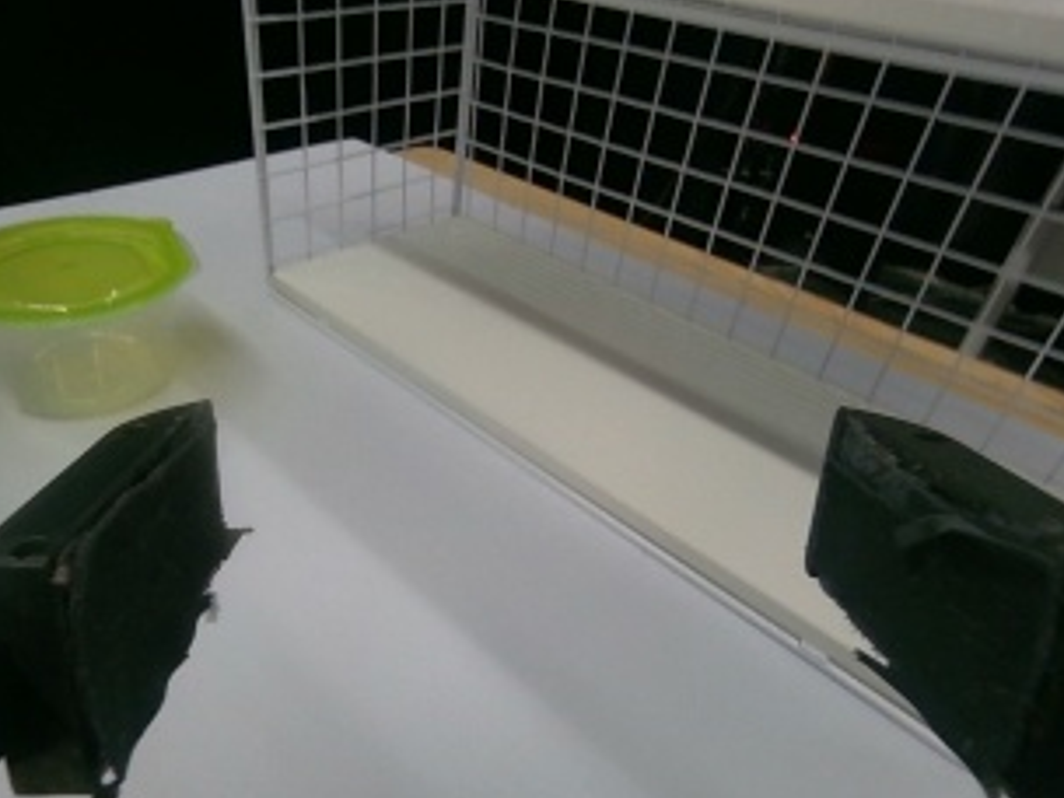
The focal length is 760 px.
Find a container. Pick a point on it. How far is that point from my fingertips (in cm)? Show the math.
Where the fingertips would meet: pixel (499, 471), depth ≈ 11.2 cm
Container: pixel (57, 285), depth ≈ 31.8 cm
Forward = object depth − fingertip depth = 31.8 − 11.2 = 20.6 cm
Right of the fingertips ≈ -16.9 cm
Down from the fingertips ≈ -6.3 cm
Distance = √(forward² + right² + down²) = √(20.6² + (-16.9)² + (-6.3)²) = 27.4 cm
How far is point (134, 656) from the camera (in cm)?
7.6
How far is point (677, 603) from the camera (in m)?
0.28
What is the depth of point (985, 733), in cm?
6.9
